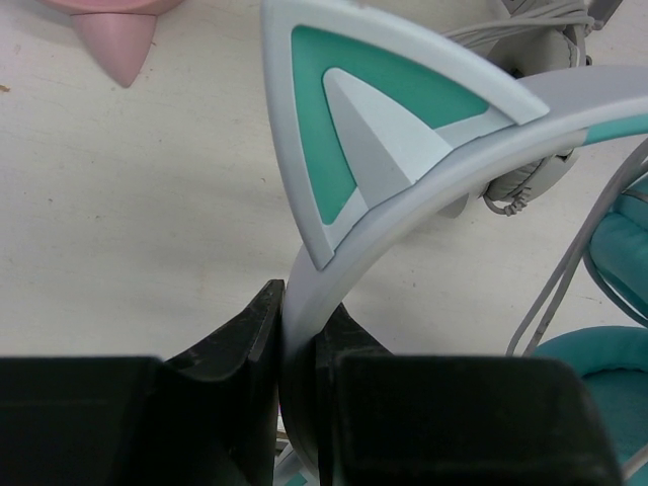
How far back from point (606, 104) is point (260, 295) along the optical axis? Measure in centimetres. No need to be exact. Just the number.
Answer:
6
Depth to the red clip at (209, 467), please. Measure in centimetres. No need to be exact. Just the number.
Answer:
not in view
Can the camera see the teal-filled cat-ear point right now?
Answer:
yes
